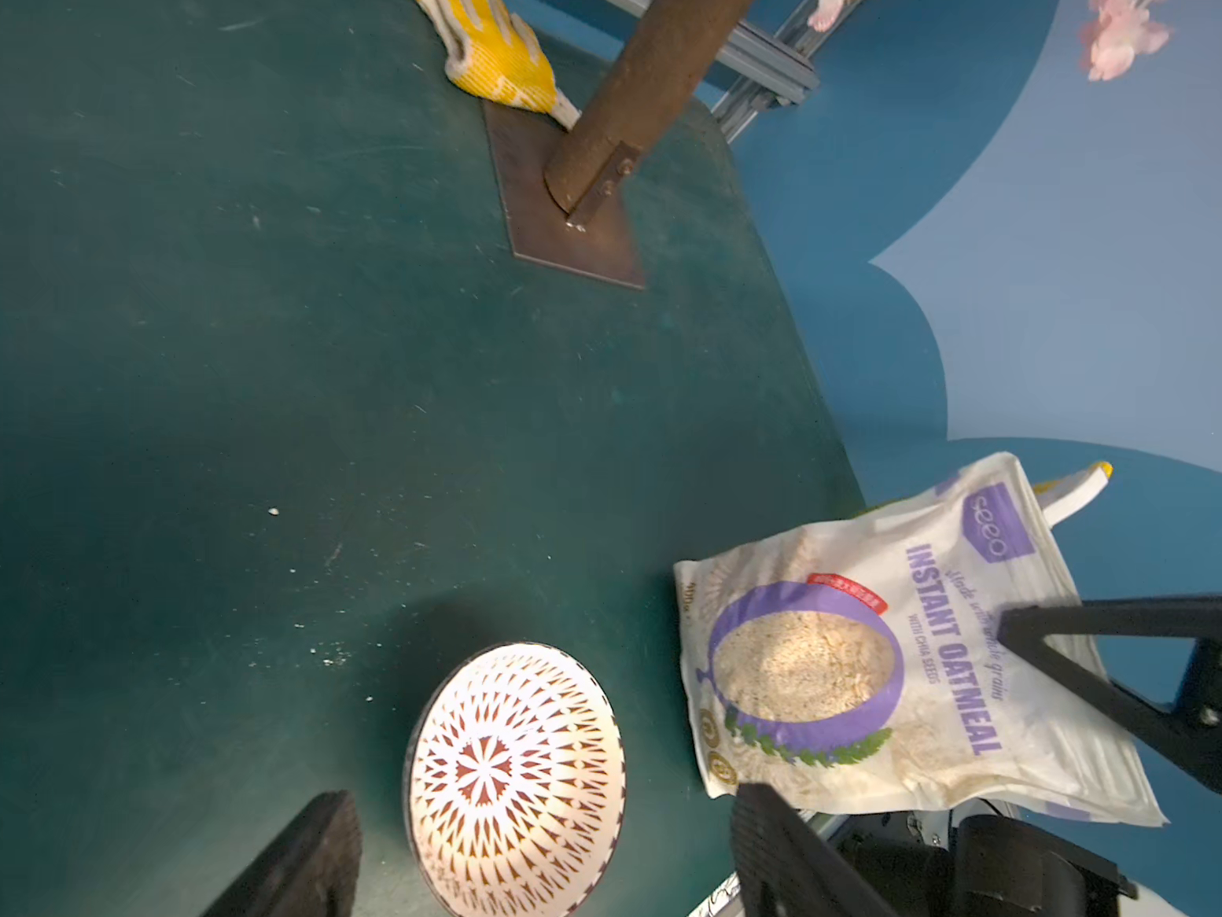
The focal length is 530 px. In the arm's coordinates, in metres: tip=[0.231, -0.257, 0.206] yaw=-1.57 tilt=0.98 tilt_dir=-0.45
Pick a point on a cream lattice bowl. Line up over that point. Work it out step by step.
Cream lattice bowl: at (517, 758)
Going straight down, the gripper lands at: (320, 747)
Gap right in the picture: about 0.098 m
Gap up in the picture: about -0.007 m
Picture right, in the arm's axes = (cos(yaw), sin(yaw)) = (cos(-1.57), sin(-1.57)) = (0.001, -1.000)
Picture up, in the arm's axes = (-sin(yaw), cos(yaw)) = (1.000, 0.001)
Move = gap right * picture right + gap up * picture up = 0.098 * (0.001, -1.000) + (-0.007) * (1.000, 0.001) = (-0.007, -0.098) m
Target = tip + move = (0.231, -0.257) + (-0.007, -0.098) = (0.224, -0.355) m
Distance to move = sqrt((-0.007)^2 + (-0.098)^2) = 0.098 m
Already lined up (within 0.02 m)? 0.098 >= 0.02, so no
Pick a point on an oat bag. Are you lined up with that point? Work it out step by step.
Oat bag: at (863, 699)
Going straight down, the gripper lands at: (320, 747)
Gap right in the picture: about 0.233 m
Gap up in the picture: about 0.020 m
Picture right, in the arm's axes = (cos(yaw), sin(yaw)) = (cos(-1.57), sin(-1.57)) = (0.001, -1.000)
Picture up, in the arm's axes = (-sin(yaw), cos(yaw)) = (1.000, 0.001)
Move = gap right * picture right + gap up * picture up = 0.233 * (0.001, -1.000) + 0.020 * (1.000, 0.001) = (0.020, -0.233) m
Target = tip + move = (0.231, -0.257) + (0.020, -0.233) = (0.251, -0.490) m
Distance to move = sqrt(0.020^2 + (-0.233)^2) = 0.234 m
Lined up (within 0.02 m)? 0.234 >= 0.02, so no
